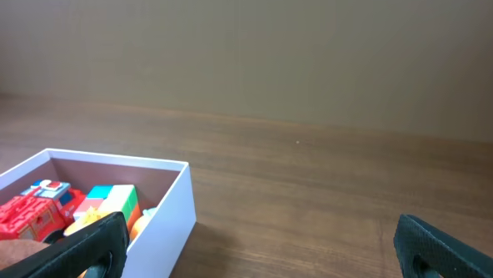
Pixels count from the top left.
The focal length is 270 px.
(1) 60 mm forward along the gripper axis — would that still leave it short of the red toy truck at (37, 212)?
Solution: yes
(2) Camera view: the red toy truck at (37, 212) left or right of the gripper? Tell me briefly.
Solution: Left, judging by the image.
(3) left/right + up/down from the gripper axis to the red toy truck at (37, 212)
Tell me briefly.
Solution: Move the gripper 229 mm left and 119 mm down.
